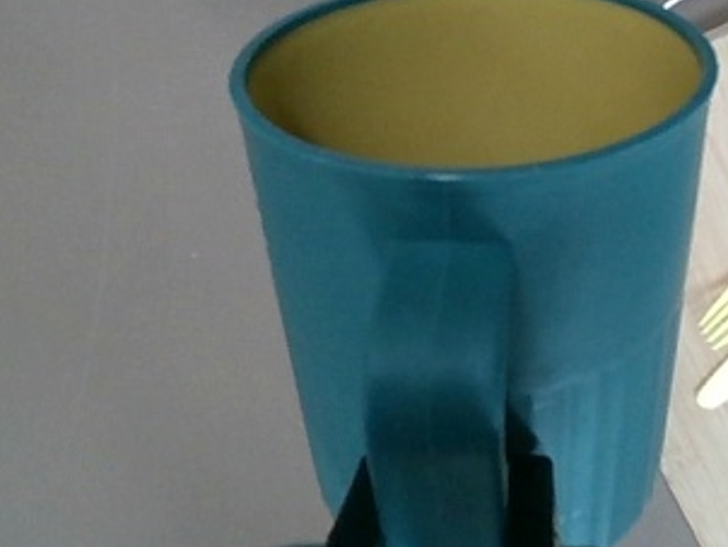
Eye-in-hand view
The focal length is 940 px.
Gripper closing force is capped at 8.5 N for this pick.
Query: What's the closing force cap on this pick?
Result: The closing force is capped at 8.5 N.
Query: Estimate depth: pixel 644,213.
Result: Roughly 13.0 cm.
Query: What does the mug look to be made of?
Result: It looks like plastic.
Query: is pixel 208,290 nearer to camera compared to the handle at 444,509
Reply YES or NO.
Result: NO.
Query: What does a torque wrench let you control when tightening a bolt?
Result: How much torque is applied
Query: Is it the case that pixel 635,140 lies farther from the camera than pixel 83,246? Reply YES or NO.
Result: NO.
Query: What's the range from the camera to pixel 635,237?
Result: Roughly 13.1 cm.
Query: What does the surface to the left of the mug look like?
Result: It's a plain, flat grey surface.
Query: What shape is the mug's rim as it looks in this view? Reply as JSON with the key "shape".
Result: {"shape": "oval"}
